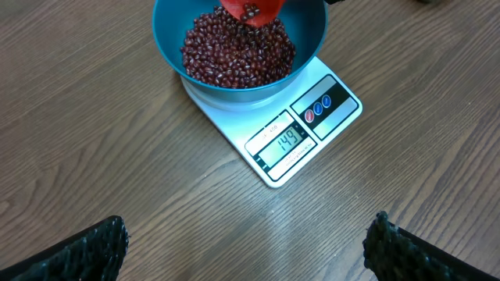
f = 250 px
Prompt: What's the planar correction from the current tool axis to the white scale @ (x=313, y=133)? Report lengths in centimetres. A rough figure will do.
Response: 7 cm to the right; 5 cm down.

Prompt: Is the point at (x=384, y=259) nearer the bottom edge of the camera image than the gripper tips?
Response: Yes.

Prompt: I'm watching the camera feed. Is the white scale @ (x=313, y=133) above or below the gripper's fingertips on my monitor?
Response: Above.

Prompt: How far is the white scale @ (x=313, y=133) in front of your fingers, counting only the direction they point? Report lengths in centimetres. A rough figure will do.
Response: 20 cm.

